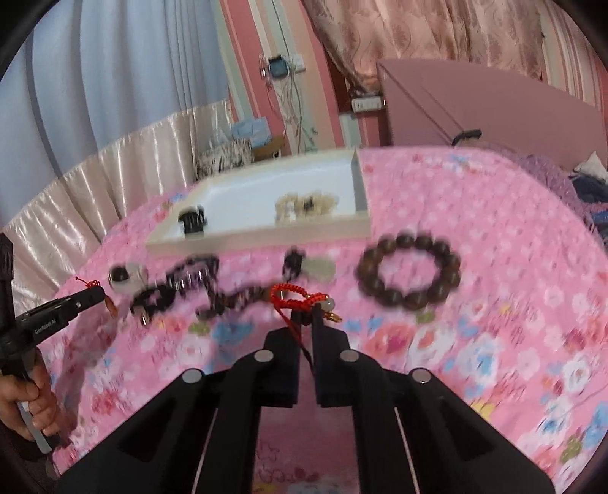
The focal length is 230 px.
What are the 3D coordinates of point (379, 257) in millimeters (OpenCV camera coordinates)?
(68, 7, 207)

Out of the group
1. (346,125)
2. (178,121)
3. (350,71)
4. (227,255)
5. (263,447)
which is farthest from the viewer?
(346,125)

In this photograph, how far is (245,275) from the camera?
0.798ft

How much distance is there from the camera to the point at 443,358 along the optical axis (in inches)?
4.92

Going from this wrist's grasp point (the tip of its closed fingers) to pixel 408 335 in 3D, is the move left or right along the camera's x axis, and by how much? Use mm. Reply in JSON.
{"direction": "right", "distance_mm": 74}

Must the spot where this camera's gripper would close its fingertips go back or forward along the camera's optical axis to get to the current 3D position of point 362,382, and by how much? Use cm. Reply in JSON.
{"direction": "back", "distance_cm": 6.7}

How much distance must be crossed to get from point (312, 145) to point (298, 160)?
786 millimetres

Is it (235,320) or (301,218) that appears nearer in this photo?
(235,320)

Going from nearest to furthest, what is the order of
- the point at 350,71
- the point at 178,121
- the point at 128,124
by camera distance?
the point at 128,124, the point at 178,121, the point at 350,71

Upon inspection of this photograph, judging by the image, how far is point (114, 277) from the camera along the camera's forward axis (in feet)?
0.866

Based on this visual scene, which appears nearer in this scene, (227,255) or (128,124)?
(227,255)

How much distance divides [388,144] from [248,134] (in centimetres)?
70.1

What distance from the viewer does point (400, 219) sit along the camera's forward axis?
0.831 feet

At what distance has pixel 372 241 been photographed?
0.238 metres

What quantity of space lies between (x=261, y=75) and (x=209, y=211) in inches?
37.55

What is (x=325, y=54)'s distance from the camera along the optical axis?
0.812 meters

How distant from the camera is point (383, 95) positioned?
83.0cm

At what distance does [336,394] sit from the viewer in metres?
0.064

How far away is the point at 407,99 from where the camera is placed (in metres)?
0.801

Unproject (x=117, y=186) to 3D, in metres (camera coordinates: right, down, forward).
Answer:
(-0.567, -0.193, 0.523)

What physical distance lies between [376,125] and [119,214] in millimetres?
1153

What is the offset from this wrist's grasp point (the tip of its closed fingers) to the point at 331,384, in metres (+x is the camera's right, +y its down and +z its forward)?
(0.008, 0.007, -0.062)

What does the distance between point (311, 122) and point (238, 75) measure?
476 mm

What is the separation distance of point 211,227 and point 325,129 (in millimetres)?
948

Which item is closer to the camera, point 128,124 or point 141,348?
point 141,348

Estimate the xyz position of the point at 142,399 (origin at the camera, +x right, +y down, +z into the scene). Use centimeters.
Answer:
(-14.2, 13.2, 13.7)

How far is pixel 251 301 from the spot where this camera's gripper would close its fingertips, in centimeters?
9.3
